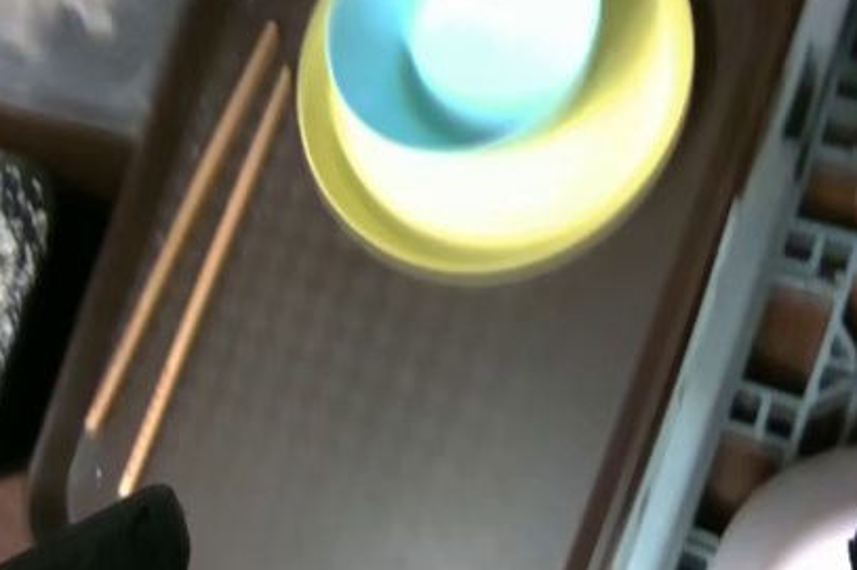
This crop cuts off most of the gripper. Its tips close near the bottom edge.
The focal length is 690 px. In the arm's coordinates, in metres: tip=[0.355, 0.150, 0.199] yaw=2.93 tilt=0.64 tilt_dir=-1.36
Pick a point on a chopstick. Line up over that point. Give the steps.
Chopstick: pixel (266, 51)
Spot straight below the gripper: (649, 445)
Offset right in the picture ≈ -0.195 m
Offset up in the picture ≈ 0.198 m
Picture right, in the arm's axes = (cos(yaw), sin(yaw)) = (cos(2.93), sin(2.93)) = (-0.978, 0.210)
Picture up, in the arm's axes = (-sin(yaw), cos(yaw)) = (-0.210, -0.978)
Move = offset right × picture right + offset up × picture up = -0.195 × (-0.978, 0.210) + 0.198 × (-0.210, -0.978) = (0.149, -0.235) m
Goal = tip + move = (0.355, 0.150) + (0.149, -0.235) = (0.504, -0.085) m
Length of the move = √(0.149² + (-0.235)²) = 0.278 m
Lined up before moving (within 0.02 m)? 0.278 ≥ 0.02, so no
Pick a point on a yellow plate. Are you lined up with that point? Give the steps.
Yellow plate: pixel (626, 114)
Spot straight below the gripper: (649, 445)
Offset right in the picture ≈ -0.006 m
Offset up in the picture ≈ 0.144 m
Picture right, in the arm's axes = (cos(yaw), sin(yaw)) = (cos(2.93), sin(2.93)) = (-0.978, 0.210)
Picture up, in the arm's axes = (-sin(yaw), cos(yaw)) = (-0.210, -0.978)
Move = offset right × picture right + offset up × picture up = -0.006 × (-0.978, 0.210) + 0.144 × (-0.210, -0.978) = (-0.024, -0.142) m
Goal = tip + move = (0.355, 0.150) + (-0.024, -0.142) = (0.331, 0.008) m
Length of the move = √((-0.024)² + (-0.142)²) = 0.144 m
Lined up (within 0.02 m)? 0.144 ≥ 0.02, so no
